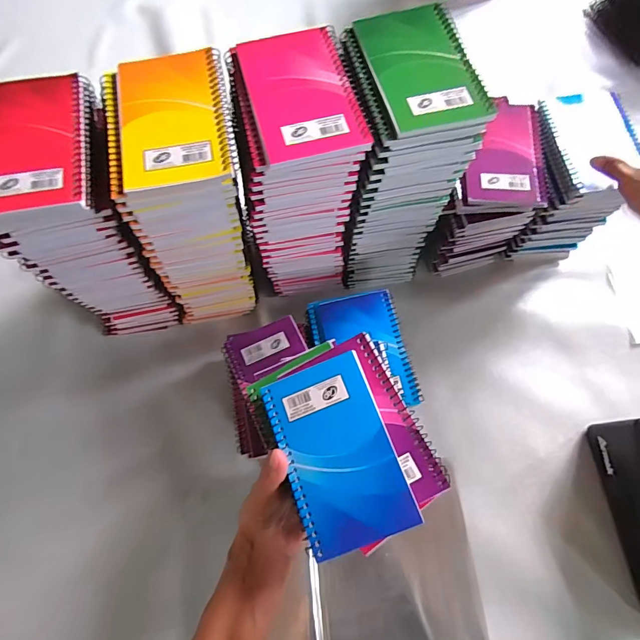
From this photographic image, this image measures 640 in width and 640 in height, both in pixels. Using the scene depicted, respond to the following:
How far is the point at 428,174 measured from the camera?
0.353 m

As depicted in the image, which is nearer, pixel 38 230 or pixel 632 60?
pixel 38 230

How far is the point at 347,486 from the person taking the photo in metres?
0.284

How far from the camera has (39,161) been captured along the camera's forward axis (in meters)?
0.299

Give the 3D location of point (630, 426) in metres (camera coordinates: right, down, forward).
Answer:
(0.334, 0.114, 0.416)

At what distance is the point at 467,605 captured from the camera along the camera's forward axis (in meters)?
0.427

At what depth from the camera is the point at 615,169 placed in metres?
0.370

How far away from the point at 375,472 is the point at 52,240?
13.16 inches

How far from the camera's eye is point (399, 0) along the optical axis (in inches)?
29.49

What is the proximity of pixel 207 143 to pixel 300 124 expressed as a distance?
75mm

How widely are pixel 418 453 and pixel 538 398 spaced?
0.297m

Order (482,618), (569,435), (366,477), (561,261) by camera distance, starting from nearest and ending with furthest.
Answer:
(366,477), (482,618), (569,435), (561,261)

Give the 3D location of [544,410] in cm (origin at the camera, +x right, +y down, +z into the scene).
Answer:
(28.8, 11.6, 49.7)

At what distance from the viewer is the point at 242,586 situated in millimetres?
313

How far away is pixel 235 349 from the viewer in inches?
16.84

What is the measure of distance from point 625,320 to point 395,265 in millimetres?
323

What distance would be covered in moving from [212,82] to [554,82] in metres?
0.660

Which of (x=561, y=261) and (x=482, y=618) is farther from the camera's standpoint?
(x=561, y=261)

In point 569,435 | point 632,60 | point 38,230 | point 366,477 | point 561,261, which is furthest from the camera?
point 632,60

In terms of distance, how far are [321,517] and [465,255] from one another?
398mm

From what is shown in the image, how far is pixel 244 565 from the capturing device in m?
0.323

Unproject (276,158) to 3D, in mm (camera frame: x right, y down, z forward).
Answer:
(-33, -123, 296)

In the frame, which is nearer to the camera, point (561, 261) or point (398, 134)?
point (398, 134)
